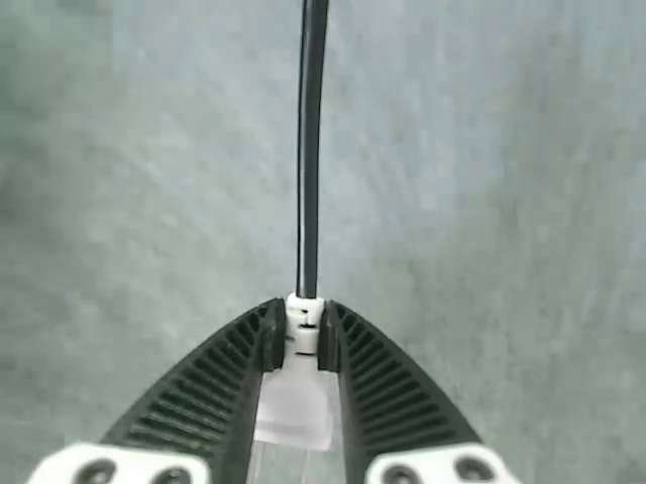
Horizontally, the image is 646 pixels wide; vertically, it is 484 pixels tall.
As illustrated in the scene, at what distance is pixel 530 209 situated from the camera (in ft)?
0.627

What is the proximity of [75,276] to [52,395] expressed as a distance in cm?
4.7

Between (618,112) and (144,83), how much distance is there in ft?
0.632

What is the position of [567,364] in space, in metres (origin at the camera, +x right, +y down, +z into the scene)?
(0.106, 0.054, 0.196)

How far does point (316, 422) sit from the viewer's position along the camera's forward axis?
0.420 feet

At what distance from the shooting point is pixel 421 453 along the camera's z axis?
7.5 cm

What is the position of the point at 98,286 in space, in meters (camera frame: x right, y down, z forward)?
(-0.085, 0.019, 0.178)

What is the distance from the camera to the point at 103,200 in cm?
17.6

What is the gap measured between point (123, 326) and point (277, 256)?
6.5cm

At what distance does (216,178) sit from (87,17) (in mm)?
76

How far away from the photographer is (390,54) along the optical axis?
0.183 m

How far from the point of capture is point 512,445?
0.195m

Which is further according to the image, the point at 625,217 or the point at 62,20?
the point at 625,217

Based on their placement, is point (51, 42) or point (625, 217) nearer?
point (51, 42)

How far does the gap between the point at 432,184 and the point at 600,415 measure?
4.92 inches

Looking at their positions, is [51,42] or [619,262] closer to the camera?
[51,42]

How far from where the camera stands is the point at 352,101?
18.3cm

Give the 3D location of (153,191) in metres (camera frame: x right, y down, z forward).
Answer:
(-0.063, -0.018, 0.177)

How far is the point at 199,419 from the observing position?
0.084 meters

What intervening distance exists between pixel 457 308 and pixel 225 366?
11.9 centimetres

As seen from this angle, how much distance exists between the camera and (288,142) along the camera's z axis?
18.1 cm
